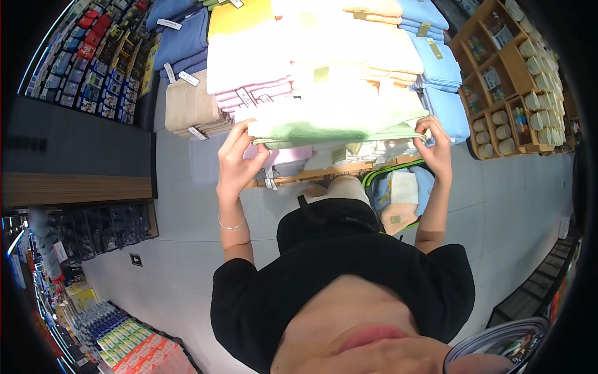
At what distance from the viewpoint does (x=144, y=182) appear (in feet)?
4.450

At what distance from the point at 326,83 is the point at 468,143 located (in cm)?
179.3

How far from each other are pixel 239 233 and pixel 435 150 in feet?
1.446

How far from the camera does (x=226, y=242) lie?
1.327 ft

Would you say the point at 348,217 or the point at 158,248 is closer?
the point at 348,217

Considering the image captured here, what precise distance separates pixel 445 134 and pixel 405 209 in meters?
0.779

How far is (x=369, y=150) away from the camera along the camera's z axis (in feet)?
1.827

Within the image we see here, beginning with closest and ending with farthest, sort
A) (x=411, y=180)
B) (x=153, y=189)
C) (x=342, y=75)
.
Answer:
(x=342, y=75) → (x=411, y=180) → (x=153, y=189)

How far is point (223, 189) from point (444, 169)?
1.338ft

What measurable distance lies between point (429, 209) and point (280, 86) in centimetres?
46.0

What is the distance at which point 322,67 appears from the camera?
0.383 m

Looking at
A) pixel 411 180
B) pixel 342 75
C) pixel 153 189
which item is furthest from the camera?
pixel 153 189

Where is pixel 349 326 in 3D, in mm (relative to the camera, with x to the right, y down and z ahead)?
(60, 156, 166)

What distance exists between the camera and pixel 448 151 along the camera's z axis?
0.264 metres

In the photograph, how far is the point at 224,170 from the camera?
0.916ft

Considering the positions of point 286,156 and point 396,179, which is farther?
point 396,179

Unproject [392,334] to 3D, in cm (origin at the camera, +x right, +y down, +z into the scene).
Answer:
(4.9, 7.5, 6.6)

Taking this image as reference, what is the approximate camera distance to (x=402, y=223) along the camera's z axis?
0.950 m

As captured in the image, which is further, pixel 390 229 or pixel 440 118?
pixel 390 229

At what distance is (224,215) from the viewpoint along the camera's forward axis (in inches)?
13.98

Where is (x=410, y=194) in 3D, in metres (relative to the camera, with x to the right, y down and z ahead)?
(0.624, 0.040, 0.911)

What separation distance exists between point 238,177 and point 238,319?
20.7 cm

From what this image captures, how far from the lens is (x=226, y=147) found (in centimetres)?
26.6
